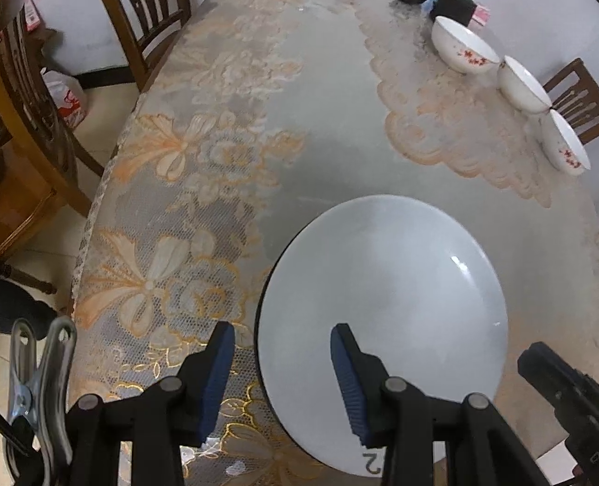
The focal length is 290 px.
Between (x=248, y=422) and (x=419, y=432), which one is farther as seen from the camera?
(x=248, y=422)

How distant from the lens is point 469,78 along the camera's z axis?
36.6 cm

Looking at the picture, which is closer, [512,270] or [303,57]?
[512,270]

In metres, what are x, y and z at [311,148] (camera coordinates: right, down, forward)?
(0.011, -0.083, 0.239)

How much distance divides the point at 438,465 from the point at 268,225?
0.811 feet

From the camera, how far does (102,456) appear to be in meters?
0.045

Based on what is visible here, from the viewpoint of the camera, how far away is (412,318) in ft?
0.610

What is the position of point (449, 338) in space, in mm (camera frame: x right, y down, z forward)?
(110, 68, 178)

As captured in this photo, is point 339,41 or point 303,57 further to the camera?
point 339,41

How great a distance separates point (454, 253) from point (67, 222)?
49.25 inches

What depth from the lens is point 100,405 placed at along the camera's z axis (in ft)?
0.186

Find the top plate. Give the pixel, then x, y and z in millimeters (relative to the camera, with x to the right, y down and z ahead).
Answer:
(386, 311), at (60, 47, 185)

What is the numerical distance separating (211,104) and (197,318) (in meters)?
0.197

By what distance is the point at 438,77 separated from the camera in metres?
0.335

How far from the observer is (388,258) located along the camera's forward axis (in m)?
0.188

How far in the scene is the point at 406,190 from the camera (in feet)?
0.794

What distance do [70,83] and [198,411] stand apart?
5.020 ft

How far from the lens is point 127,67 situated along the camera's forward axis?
108.2cm
